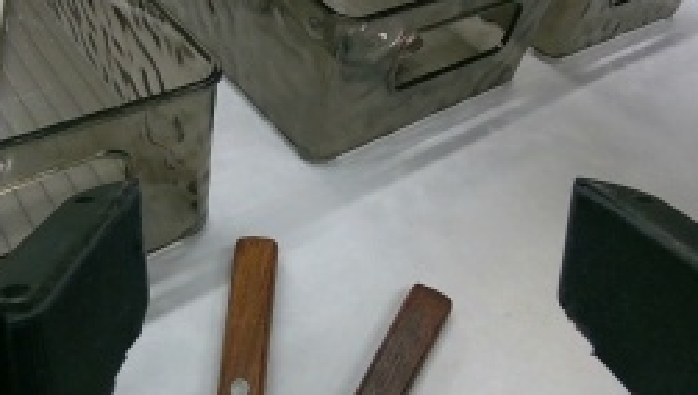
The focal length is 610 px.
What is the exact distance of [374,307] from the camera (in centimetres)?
22.9

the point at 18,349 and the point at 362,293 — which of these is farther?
the point at 362,293

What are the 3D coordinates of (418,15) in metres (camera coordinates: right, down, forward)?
(0.027, -0.072, 0.239)

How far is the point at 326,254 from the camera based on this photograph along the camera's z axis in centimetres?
24.1

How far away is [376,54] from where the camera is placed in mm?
241

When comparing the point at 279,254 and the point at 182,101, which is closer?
the point at 182,101

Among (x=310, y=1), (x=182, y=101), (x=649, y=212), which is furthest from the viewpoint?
(x=310, y=1)

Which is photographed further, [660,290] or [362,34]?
[362,34]

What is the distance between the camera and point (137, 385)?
19.1cm

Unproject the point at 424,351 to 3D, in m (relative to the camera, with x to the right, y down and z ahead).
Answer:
(0.025, 0.053, 0.210)

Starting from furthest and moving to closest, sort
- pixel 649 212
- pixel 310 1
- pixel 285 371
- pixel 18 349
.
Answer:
pixel 310 1 → pixel 285 371 → pixel 649 212 → pixel 18 349

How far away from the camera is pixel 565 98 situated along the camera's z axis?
0.35 meters

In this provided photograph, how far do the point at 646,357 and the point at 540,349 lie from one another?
153 mm

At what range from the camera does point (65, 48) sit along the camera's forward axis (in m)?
0.29

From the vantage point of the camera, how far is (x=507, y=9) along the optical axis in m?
0.29

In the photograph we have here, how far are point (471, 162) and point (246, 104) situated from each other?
113 millimetres

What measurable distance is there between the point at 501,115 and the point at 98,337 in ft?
0.92

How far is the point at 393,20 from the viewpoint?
0.23 metres

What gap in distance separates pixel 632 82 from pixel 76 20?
317mm

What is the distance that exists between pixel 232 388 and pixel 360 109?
12.9 centimetres

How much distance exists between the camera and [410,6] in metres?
0.23

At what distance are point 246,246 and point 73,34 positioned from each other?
158 mm

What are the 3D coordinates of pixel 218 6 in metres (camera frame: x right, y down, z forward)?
(-0.062, -0.091, 0.280)
